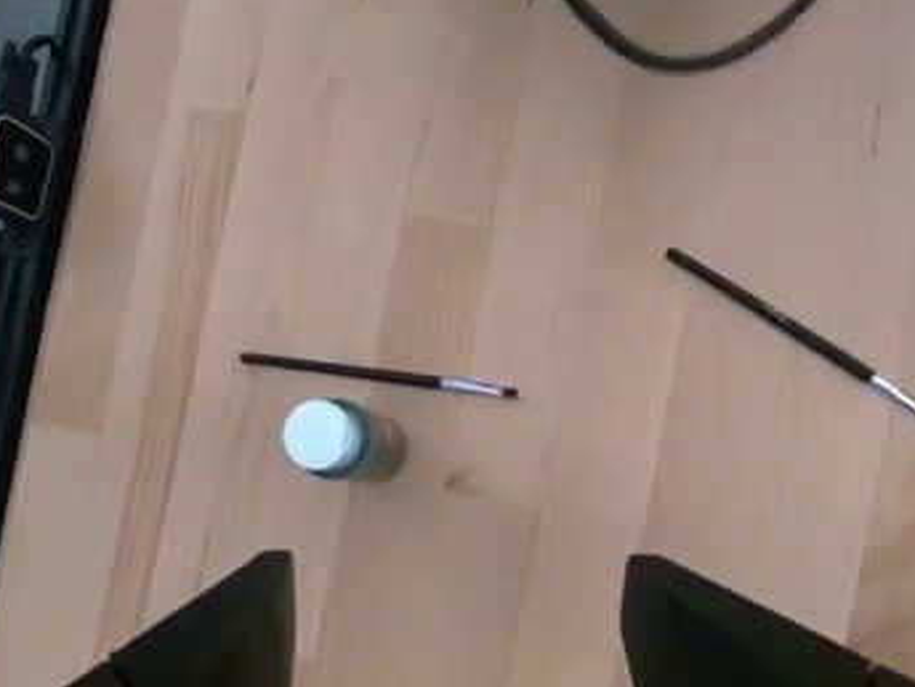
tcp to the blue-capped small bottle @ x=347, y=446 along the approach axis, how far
approx. 21.3 cm
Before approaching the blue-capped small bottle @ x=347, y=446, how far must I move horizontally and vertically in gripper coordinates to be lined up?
2.6 cm left, then 6.1 cm down
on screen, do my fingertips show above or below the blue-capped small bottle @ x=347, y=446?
below
